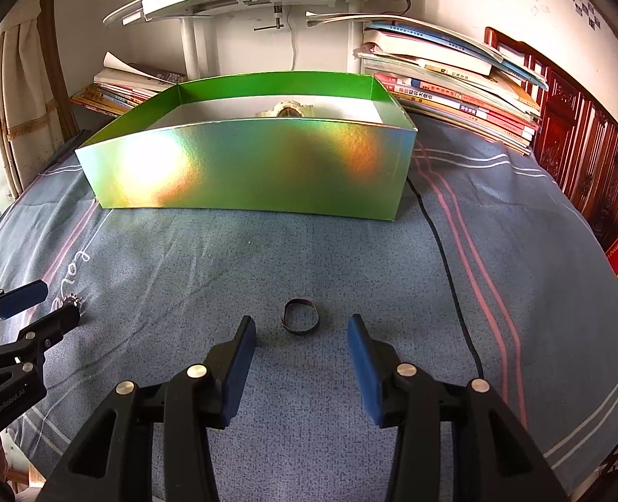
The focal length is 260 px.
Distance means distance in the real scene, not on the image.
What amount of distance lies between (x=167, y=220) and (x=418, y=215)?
0.660ft

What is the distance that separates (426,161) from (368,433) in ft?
0.833

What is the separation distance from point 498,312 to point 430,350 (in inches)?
2.36

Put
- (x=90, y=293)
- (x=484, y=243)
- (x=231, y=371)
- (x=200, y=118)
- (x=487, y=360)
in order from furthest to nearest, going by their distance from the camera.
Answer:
1. (x=200, y=118)
2. (x=484, y=243)
3. (x=90, y=293)
4. (x=487, y=360)
5. (x=231, y=371)

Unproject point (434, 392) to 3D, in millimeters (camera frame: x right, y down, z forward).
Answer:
(38, 42, 63)

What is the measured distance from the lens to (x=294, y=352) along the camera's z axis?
12.0 centimetres

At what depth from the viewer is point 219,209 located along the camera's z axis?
192mm

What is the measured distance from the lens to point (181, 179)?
0.168 meters

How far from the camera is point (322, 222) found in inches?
7.20

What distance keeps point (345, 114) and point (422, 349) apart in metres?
0.293

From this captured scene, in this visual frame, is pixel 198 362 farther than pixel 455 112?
No

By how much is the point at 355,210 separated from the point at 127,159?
18.1 centimetres

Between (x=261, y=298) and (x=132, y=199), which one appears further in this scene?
(x=132, y=199)

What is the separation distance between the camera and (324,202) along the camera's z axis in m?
0.176

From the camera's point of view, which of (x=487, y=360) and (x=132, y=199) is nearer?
(x=487, y=360)

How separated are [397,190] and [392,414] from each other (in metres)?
0.138

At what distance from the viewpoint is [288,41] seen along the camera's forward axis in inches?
16.89

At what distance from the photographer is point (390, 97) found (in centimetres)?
18.5

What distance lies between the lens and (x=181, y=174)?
166mm

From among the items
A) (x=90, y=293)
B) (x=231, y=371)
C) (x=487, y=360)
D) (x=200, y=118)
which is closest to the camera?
(x=231, y=371)

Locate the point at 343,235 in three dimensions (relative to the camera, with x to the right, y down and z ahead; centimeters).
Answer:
(2.3, -1.1, 17.5)

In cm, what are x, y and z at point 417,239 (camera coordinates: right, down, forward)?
(7.7, -0.8, 17.1)

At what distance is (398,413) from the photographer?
0.199 ft
